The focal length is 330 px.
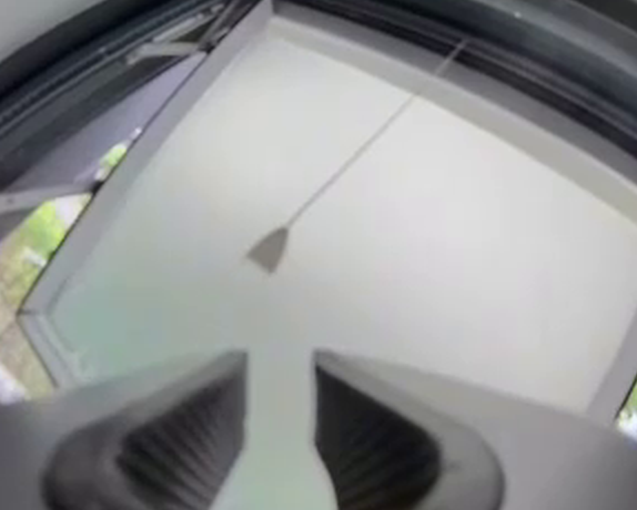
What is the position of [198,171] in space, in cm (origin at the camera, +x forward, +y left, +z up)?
(51.5, 19.8, 13.5)

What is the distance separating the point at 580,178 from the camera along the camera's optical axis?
41.8cm

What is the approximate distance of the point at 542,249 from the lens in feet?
1.36

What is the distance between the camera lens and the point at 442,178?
0.45 m

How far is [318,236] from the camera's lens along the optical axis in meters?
0.47

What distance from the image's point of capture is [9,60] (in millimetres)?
286

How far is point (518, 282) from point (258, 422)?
1.262ft

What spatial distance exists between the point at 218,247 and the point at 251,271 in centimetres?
6.6

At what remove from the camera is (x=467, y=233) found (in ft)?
1.43

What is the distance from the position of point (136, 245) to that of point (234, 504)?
0.42 metres

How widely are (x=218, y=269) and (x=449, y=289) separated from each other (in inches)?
12.60

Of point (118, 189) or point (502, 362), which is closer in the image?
point (502, 362)

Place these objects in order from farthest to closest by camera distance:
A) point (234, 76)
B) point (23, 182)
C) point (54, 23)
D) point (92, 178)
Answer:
point (234, 76)
point (92, 178)
point (23, 182)
point (54, 23)

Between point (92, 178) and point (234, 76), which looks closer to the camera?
point (92, 178)

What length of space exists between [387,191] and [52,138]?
513 mm

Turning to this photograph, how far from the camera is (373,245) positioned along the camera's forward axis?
0.45 metres

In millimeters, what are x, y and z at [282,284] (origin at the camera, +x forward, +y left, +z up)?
(463, 48, -42)

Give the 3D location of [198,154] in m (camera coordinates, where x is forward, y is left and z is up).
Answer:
(0.522, 0.202, 0.168)

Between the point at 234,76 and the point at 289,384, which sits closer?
the point at 289,384

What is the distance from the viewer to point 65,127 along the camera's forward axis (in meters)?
0.40

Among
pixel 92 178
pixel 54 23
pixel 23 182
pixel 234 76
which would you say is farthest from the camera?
pixel 234 76

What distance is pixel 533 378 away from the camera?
1.295ft

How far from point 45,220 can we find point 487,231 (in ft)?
8.00
